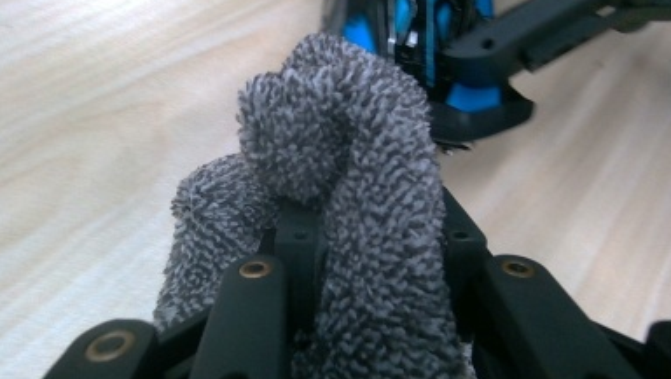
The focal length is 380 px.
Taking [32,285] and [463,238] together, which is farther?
[32,285]

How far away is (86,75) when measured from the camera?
12.2 cm

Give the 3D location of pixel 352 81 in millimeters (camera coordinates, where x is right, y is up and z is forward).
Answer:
(3, 22, 75)

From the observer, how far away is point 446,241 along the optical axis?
0.232ft

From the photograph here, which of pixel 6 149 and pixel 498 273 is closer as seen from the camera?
pixel 498 273

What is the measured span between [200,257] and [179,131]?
0.055 m

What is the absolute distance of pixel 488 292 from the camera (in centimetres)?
6.5

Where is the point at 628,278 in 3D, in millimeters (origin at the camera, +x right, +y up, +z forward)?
(108, -33, 142)

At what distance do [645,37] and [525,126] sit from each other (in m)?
0.110

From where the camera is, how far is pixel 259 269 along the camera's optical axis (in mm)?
70

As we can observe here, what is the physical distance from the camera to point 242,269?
0.069m

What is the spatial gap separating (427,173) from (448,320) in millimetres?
26

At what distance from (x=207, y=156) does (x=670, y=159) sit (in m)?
0.197

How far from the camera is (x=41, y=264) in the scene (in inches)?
3.91

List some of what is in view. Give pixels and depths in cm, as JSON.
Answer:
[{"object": "grey fluffy cloth", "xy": [341, 151], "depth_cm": 7.7}]

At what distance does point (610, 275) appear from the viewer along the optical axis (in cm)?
14.1

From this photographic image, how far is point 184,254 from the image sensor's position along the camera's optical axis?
0.085m
